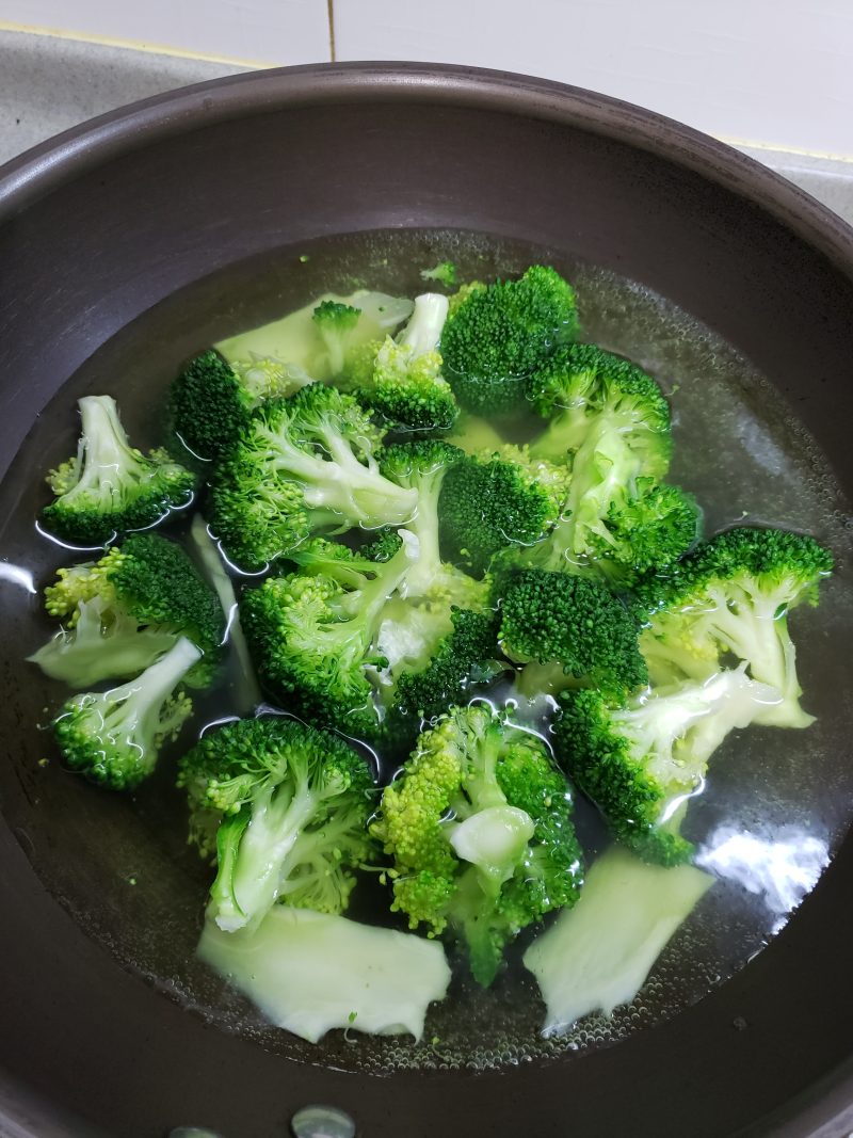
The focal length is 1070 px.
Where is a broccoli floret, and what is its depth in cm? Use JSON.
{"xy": [480, 834], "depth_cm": 24.2}
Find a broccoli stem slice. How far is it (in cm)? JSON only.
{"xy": [228, 609], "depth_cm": 28.2}
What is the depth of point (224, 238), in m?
0.318
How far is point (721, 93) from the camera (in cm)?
33.5
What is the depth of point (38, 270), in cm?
29.2
